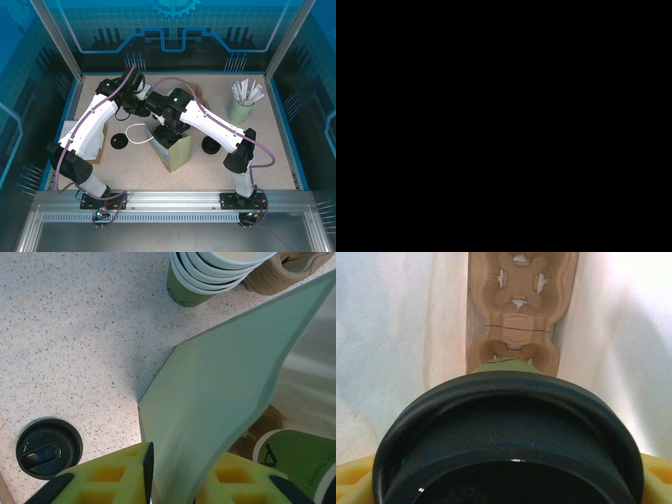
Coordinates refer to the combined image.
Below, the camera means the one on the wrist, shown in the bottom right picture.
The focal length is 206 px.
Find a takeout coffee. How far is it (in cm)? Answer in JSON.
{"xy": [509, 425], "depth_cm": 5.9}
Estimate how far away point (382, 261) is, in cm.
24.4
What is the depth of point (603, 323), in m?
0.27
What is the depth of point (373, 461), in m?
0.07
